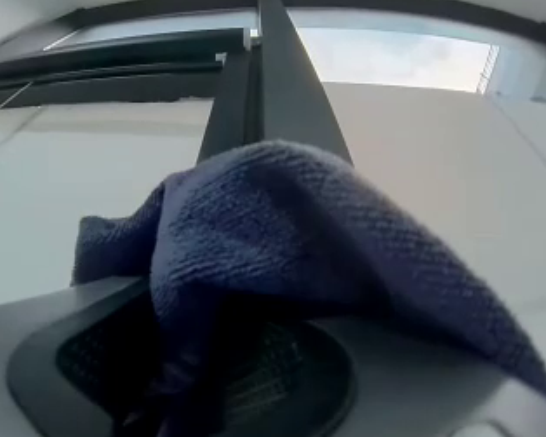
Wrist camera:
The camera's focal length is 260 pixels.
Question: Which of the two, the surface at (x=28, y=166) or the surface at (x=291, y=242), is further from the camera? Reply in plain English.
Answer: The surface at (x=28, y=166) is the farther one.

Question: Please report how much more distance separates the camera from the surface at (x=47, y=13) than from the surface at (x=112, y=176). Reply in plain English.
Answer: About 33.7 cm.

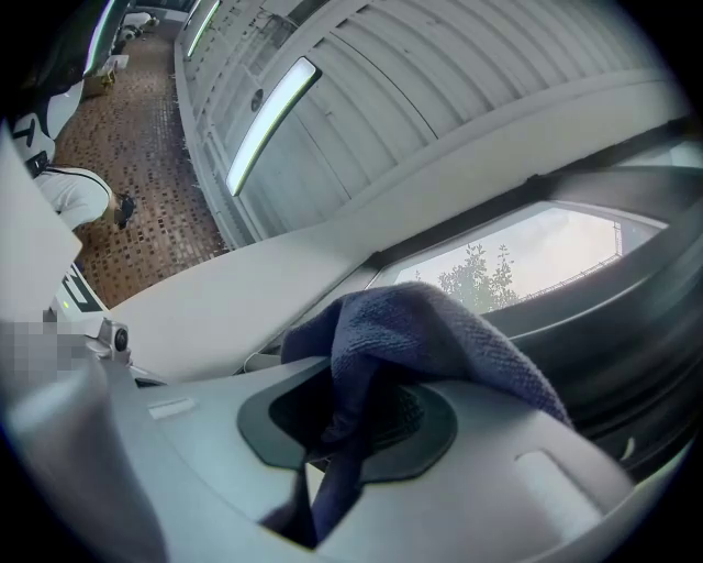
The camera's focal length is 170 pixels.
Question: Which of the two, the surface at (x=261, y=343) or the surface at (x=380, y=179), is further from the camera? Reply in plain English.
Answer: The surface at (x=380, y=179) is the farther one.

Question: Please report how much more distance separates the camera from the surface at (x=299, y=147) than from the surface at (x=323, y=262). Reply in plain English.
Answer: About 48.3 cm.

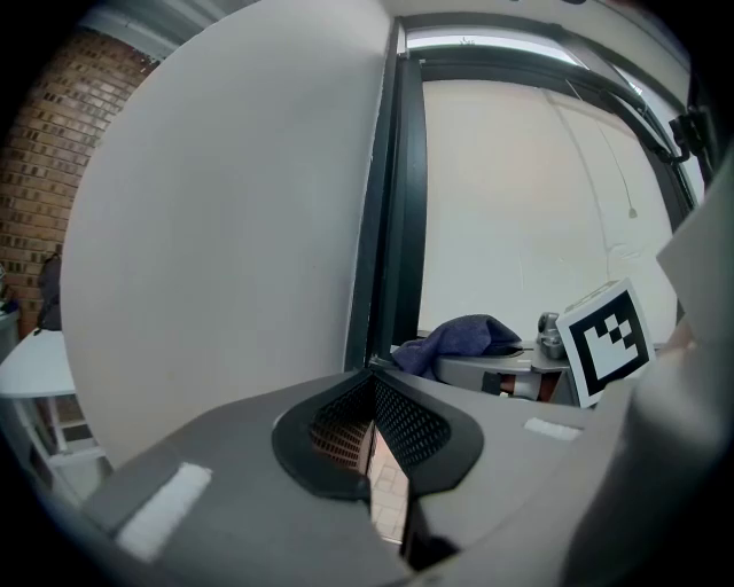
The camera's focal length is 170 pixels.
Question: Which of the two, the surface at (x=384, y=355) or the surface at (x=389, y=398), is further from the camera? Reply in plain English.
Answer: The surface at (x=384, y=355) is the farther one.

